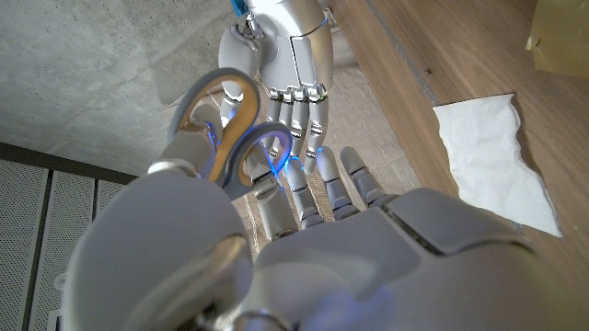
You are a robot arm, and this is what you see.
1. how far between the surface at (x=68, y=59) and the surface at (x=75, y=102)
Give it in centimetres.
approx 21.3 cm
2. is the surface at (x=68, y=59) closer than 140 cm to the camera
Yes.
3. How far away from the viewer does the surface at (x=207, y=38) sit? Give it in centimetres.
The surface at (x=207, y=38) sits about 81.5 cm away.
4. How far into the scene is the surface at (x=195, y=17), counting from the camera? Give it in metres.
Approximately 0.745 m.
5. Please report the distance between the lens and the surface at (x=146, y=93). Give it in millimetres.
Its depth is about 945 mm.
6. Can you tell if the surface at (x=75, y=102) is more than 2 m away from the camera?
No.
